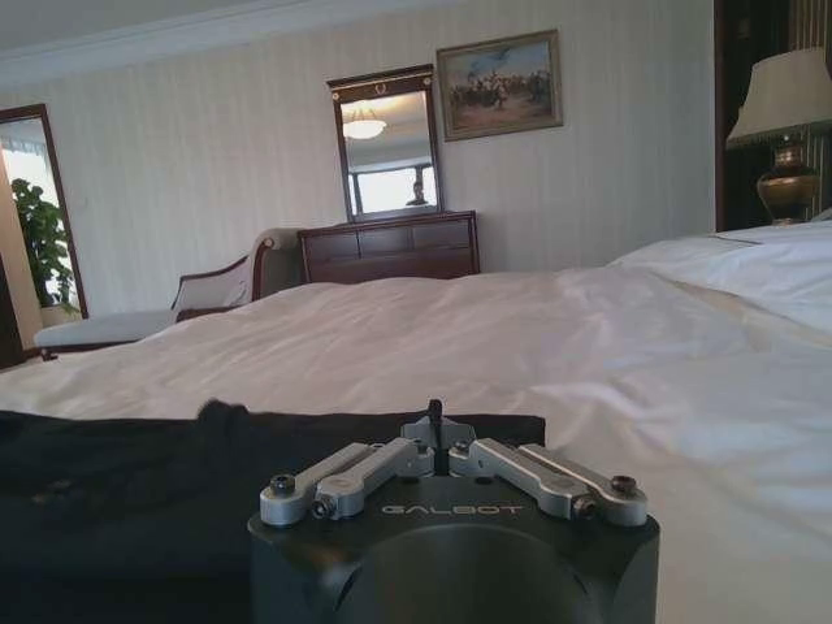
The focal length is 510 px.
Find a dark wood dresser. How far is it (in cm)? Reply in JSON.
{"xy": [425, 246], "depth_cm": 322.8}
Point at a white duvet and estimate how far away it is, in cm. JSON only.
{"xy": [663, 377], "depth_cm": 49.6}
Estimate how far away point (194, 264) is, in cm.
401.8
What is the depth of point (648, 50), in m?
3.255
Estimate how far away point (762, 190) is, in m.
2.161
